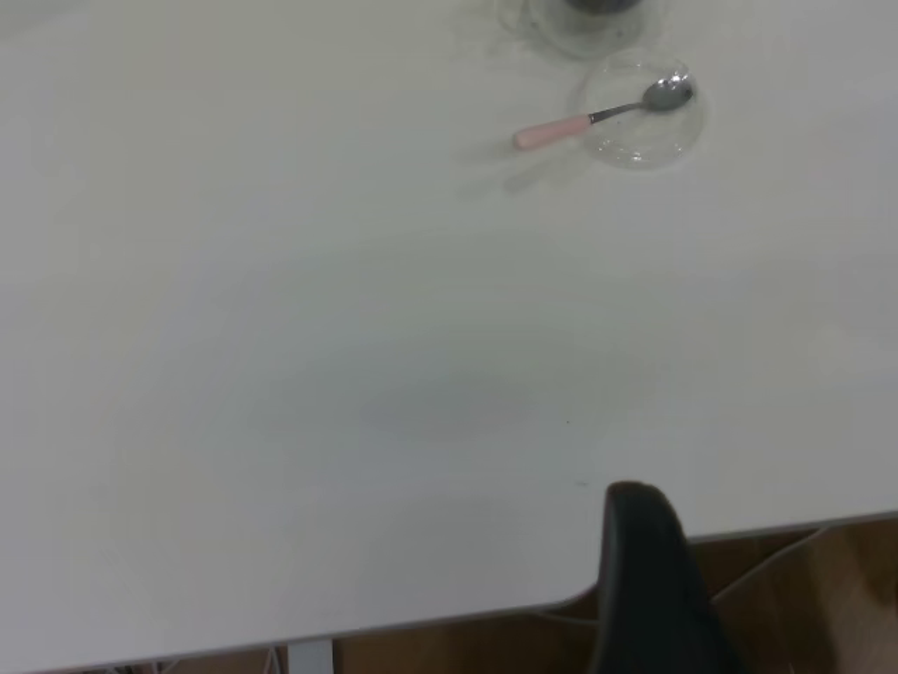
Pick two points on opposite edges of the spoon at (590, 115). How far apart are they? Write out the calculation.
Real size ≈ 12.8 cm
Edge pixels: (513, 137), (693, 87)
Apparent size = sqrt((693 - 513)^2 + (137 - 87)^2) = 187 px
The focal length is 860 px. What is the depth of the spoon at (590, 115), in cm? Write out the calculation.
Depth = focal length * real size / apparent size = 860 * 12.8 / 187 = 58.9 cm
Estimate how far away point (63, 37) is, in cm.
62.3
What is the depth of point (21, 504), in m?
0.48
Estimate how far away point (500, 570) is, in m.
0.46
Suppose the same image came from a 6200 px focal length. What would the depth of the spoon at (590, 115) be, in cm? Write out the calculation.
Depth = focal length * real size / apparent size = 6200 * 12.8 / 187 = 424.4 cm
